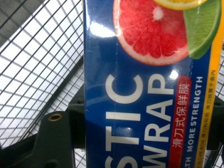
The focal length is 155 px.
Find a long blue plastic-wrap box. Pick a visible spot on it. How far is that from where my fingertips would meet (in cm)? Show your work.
Where the fingertips would meet: at (137, 91), depth ≈ 11.2 cm
Long blue plastic-wrap box: at (145, 85), depth ≈ 5.5 cm
Forward = object depth − fingertip depth = 5.5 − 11.2 = -5.7 cm
Right of the fingertips ≈ -0.2 cm
Down from the fingertips ≈ -0.5 cm
Distance = √(forward² + right² + down²) = √((-5.7)² + (-0.2)² + (-0.5)²) = 5.7 cm
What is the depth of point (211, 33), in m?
0.052
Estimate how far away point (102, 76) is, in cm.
5.5
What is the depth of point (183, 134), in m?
0.057
